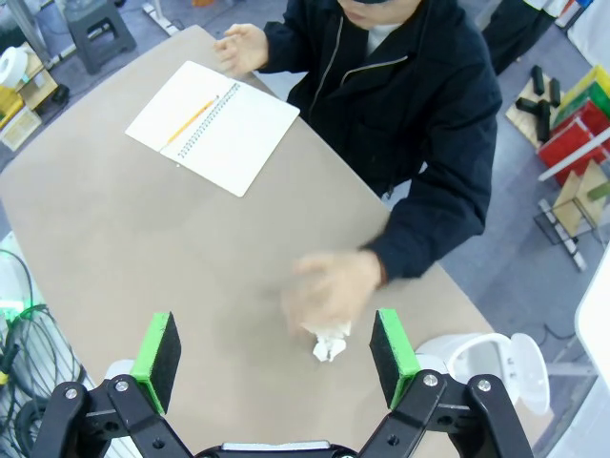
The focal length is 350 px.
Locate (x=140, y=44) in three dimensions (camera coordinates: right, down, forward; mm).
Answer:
(-973, -1147, 1670)

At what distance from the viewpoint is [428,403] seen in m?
0.083

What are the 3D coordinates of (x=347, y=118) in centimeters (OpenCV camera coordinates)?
(8.8, -24.4, 68.0)

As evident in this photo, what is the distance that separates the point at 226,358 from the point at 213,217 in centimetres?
23.5

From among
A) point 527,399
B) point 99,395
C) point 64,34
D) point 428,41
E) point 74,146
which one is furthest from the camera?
point 64,34

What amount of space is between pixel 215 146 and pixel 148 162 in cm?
13.2

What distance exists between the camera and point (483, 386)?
0.086m

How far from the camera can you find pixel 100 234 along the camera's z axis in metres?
0.549

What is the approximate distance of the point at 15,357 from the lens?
57.8 centimetres

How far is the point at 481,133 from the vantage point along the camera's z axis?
0.502 metres

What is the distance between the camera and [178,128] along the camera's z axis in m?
0.609

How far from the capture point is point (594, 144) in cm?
125.5

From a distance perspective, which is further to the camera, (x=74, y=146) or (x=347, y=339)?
(x=74, y=146)

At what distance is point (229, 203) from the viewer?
22.92 inches

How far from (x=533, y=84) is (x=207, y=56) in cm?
236.3

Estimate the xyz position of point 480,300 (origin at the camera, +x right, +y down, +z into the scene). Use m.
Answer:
(0.853, 0.300, 1.513)

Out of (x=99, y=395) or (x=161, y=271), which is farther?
(x=161, y=271)

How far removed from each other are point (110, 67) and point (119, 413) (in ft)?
7.031

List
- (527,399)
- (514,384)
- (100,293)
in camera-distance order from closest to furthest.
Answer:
(527,399) < (514,384) < (100,293)

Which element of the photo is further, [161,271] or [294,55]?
[294,55]

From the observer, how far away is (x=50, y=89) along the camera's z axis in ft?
4.583

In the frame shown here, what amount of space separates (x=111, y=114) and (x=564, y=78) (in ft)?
10.426

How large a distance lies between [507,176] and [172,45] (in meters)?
1.785
